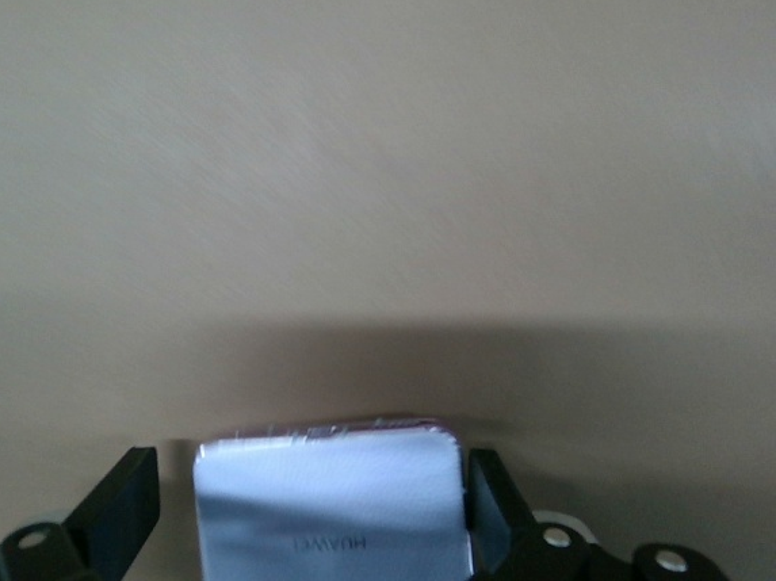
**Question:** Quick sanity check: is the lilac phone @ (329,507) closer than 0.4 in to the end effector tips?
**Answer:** No.

